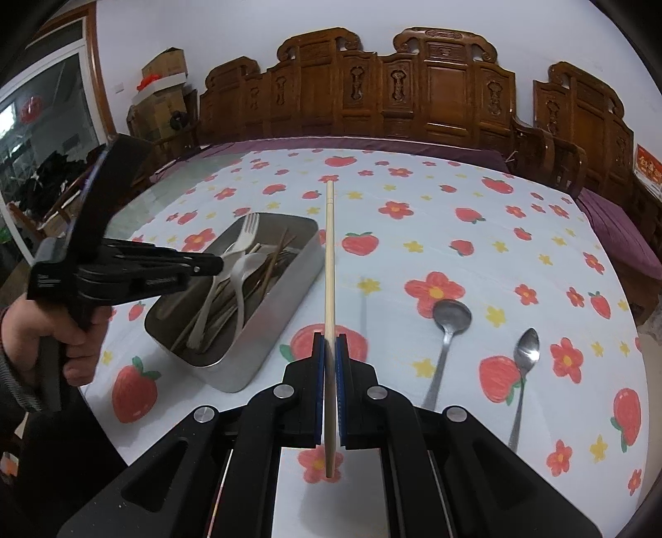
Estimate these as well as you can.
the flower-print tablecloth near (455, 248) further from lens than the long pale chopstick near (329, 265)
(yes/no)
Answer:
Yes
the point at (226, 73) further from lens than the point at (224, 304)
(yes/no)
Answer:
Yes
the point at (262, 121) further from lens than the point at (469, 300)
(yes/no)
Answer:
Yes
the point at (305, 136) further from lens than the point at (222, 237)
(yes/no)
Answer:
Yes
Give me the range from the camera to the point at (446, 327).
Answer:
About 22.3 centimeters
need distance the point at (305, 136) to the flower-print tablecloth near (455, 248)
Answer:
About 129.3 centimeters
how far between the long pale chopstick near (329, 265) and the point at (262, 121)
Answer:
About 161.9 centimeters
